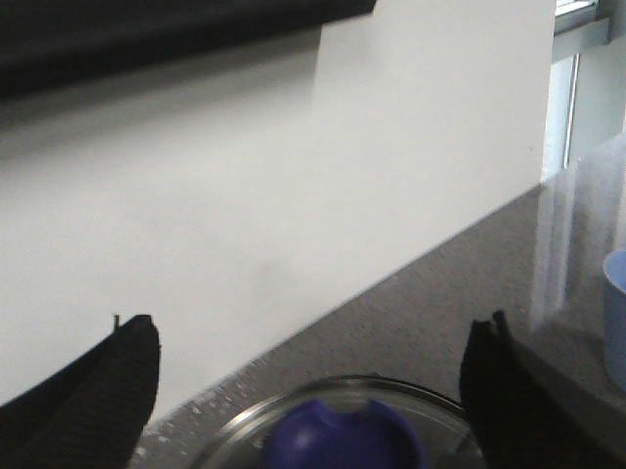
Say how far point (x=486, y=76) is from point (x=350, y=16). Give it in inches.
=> Roughly 10.9 inches
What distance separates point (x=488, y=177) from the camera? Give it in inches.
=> Roughly 25.6 inches
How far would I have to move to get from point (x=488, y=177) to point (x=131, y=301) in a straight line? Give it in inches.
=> Roughly 18.8 inches
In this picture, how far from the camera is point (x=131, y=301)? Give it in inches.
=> Roughly 15.9 inches
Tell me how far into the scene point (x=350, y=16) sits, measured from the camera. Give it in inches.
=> Roughly 14.7 inches
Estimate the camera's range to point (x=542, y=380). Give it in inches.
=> Roughly 3.0 inches
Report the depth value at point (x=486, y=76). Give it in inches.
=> Roughly 23.0 inches
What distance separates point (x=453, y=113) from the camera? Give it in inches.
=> Roughly 22.4 inches
